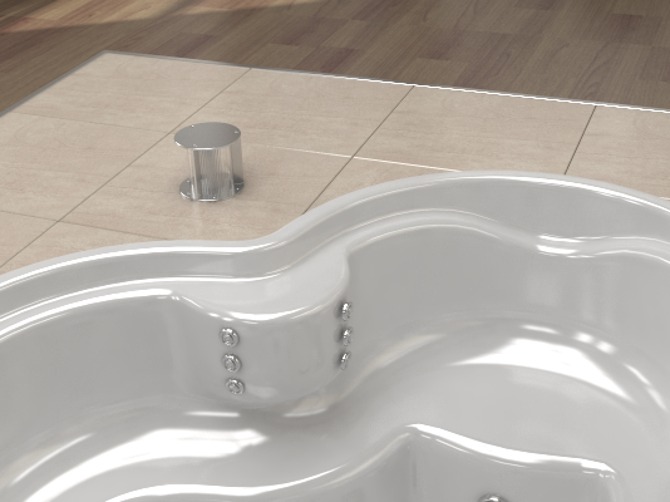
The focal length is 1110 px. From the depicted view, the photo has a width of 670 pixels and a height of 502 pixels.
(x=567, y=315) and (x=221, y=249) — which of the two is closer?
(x=221, y=249)

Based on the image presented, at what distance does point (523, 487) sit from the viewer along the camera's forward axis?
233 cm

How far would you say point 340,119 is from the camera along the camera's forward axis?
287cm

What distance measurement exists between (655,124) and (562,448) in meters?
0.91

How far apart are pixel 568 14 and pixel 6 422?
88.3 inches

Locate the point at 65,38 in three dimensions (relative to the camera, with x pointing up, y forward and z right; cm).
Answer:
(68, 353, -86)

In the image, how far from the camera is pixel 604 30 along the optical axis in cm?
342

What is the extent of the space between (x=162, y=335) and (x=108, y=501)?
340 millimetres

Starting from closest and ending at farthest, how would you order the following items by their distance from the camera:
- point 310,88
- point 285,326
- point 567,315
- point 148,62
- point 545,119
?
point 285,326
point 567,315
point 545,119
point 310,88
point 148,62

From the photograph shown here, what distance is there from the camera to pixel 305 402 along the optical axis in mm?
2396

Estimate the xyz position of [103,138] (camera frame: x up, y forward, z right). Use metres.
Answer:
(0.29, 2.82, -0.59)

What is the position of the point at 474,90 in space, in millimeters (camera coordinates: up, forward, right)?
(436, 3009, 381)

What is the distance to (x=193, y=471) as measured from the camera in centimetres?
230

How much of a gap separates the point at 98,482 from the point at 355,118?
1.14 meters

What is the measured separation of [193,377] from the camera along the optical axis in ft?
7.65

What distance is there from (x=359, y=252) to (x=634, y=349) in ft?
2.11

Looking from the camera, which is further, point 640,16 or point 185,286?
point 640,16

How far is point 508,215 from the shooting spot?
254cm

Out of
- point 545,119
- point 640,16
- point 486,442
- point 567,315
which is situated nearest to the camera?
point 486,442

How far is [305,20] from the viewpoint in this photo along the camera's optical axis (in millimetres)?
3607

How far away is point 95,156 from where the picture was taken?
272 centimetres

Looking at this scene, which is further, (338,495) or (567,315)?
(567,315)

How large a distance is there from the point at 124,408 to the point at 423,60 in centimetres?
143
